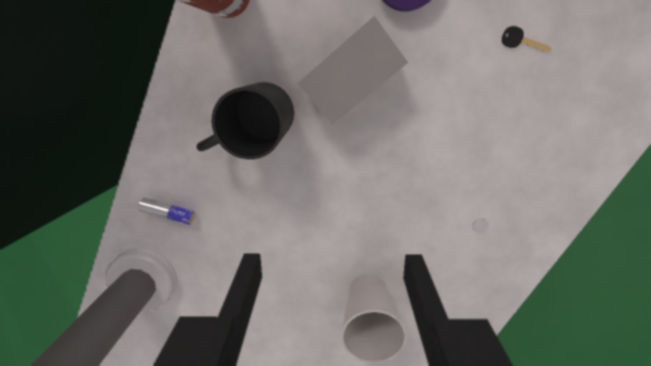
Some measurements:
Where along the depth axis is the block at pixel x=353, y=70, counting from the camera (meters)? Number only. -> 0.353
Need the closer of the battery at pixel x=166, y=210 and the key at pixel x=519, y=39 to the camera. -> key
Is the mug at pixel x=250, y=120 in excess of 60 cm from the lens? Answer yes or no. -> no
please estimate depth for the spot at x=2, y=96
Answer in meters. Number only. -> 0.620
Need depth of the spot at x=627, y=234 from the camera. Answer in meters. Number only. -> 1.282
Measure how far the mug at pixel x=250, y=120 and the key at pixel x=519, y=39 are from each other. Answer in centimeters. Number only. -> 30.6
